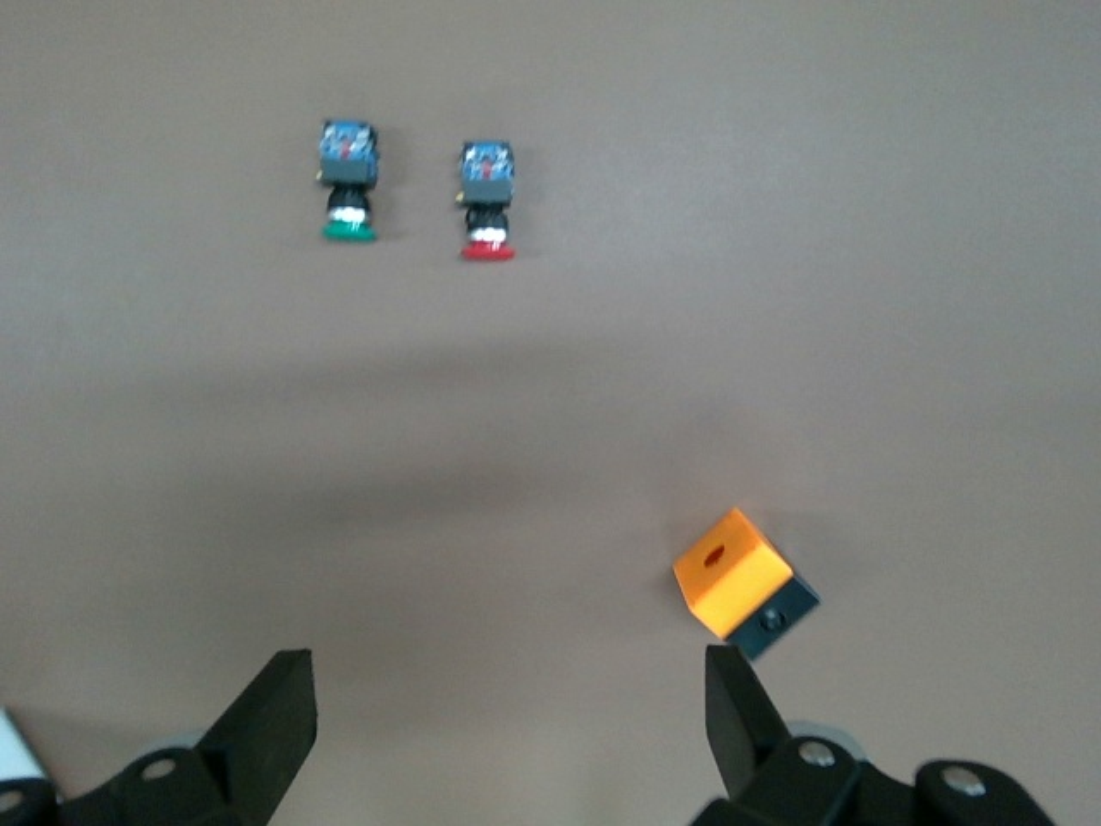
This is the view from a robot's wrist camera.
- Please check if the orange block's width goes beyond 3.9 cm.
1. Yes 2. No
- 1.
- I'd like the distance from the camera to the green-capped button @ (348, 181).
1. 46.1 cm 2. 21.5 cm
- 1.
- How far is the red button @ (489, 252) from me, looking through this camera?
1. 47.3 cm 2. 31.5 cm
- 1.
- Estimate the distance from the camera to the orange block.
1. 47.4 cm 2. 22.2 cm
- 1.
